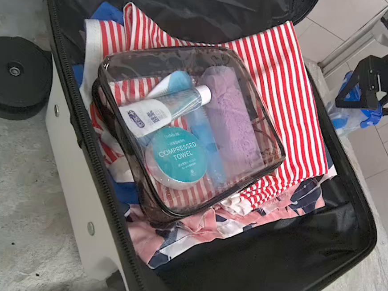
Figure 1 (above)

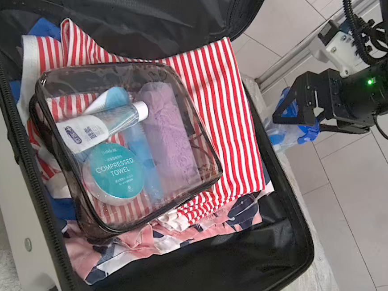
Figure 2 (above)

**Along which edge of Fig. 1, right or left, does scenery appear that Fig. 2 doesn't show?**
Left.

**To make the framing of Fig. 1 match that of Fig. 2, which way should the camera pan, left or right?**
Right.

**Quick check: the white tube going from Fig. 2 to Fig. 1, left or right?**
Right.

